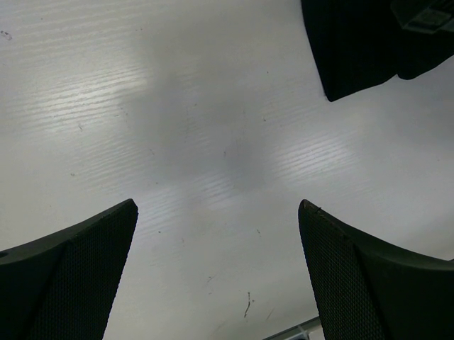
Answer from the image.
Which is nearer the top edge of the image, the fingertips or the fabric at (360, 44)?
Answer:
the fabric at (360, 44)
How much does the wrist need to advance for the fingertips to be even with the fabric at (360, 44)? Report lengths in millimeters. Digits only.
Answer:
177
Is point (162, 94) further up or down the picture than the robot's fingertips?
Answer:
up
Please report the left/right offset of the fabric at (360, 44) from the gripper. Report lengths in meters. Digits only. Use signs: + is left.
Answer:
-0.129
